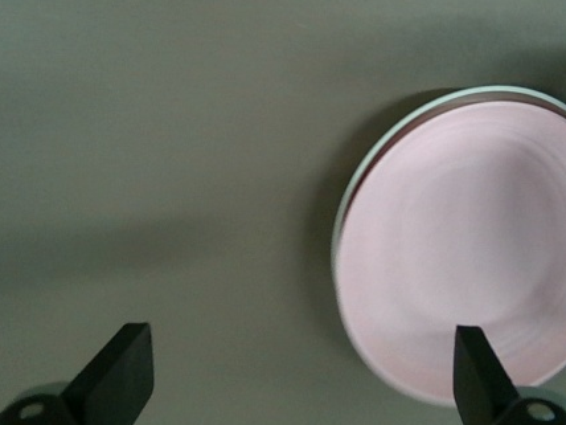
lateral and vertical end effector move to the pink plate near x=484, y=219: 10.6 centimeters to the right, then 1.2 centimeters up.
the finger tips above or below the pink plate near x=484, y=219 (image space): Below.
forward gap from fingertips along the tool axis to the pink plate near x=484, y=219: 16.4 centimeters.
